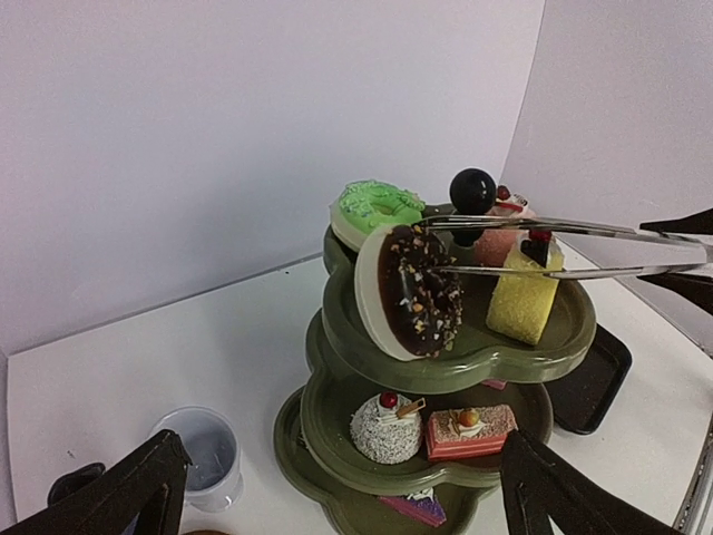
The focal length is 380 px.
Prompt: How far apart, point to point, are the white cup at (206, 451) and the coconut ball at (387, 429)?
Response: ~7.9 in

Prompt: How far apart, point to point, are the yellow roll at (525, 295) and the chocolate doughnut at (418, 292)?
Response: ~2.9 in

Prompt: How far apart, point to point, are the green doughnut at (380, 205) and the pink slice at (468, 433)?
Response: ~6.8 in

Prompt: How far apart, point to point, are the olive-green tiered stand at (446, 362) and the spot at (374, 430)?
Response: ~3.9 in

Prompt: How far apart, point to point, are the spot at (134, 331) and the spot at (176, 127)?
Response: ~11.6 in

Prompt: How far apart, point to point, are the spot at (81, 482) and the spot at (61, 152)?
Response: ~14.1 in

